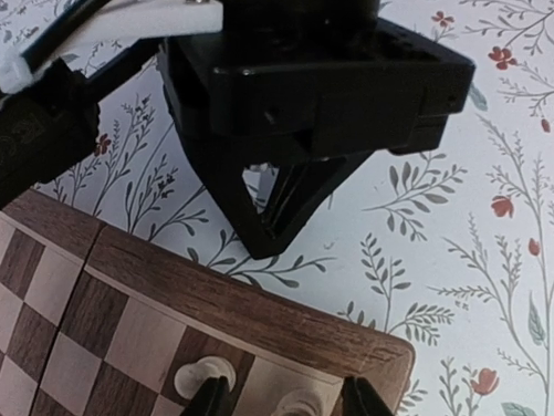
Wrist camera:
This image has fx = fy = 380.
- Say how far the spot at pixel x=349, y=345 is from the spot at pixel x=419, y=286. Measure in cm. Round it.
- 5 centimetres.
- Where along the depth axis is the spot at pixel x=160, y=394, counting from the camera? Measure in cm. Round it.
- 13 centimetres.
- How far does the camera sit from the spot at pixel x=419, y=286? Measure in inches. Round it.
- 6 inches.
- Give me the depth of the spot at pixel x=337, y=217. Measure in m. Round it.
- 0.17 metres.
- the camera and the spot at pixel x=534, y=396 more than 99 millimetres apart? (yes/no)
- Yes.
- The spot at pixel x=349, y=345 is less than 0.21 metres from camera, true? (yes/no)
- Yes.
